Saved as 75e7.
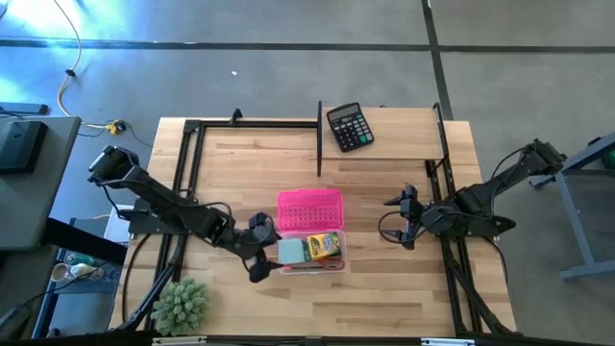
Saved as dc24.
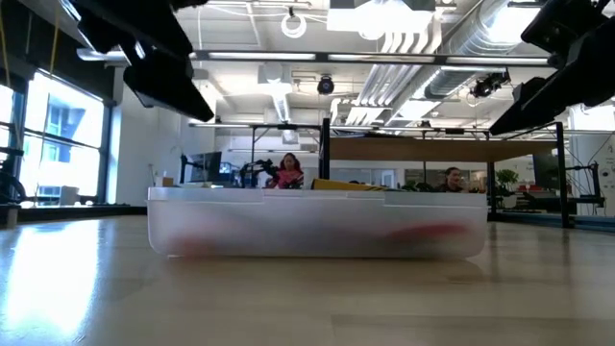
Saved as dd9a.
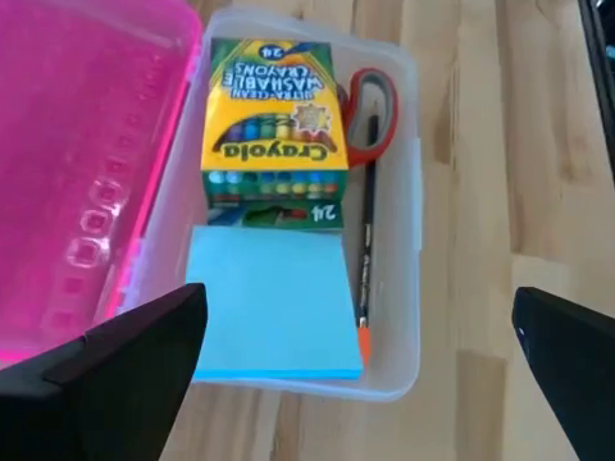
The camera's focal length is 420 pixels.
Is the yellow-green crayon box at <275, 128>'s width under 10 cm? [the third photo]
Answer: Yes.
